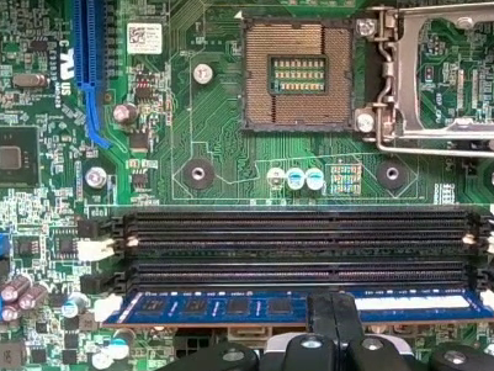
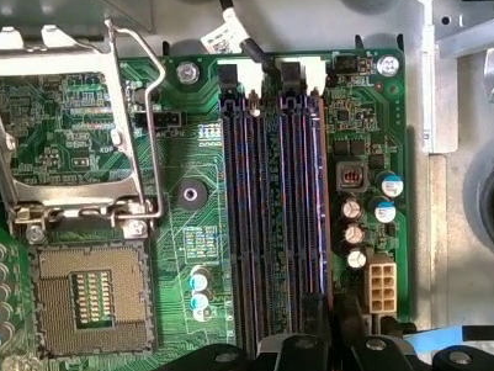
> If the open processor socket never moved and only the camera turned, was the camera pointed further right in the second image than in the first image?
yes
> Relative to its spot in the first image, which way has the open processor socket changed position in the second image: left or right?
left
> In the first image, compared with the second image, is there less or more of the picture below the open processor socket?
more
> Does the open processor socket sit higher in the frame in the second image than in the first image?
no
